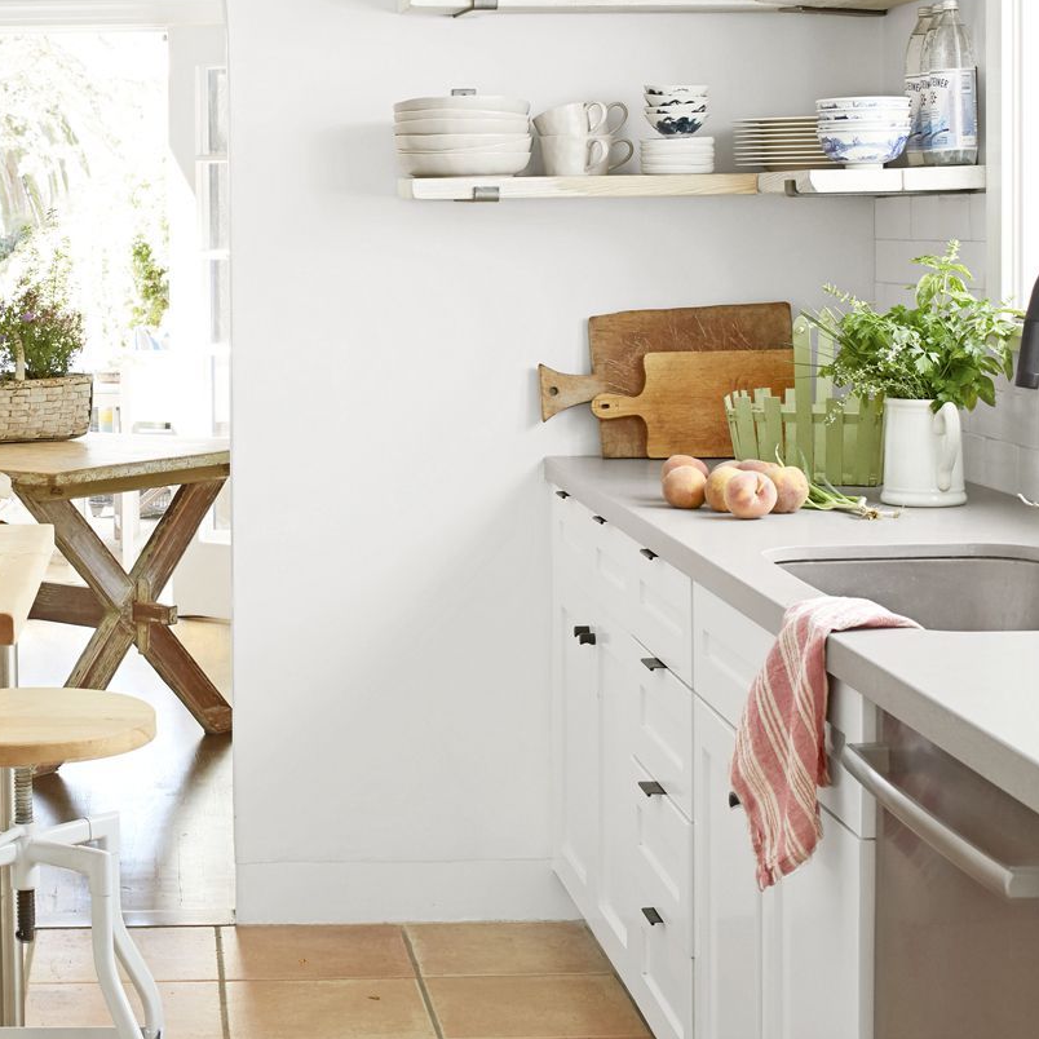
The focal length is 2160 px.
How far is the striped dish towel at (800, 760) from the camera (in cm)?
248.6
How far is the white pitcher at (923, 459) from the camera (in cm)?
353.3
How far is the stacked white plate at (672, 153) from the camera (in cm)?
411.3
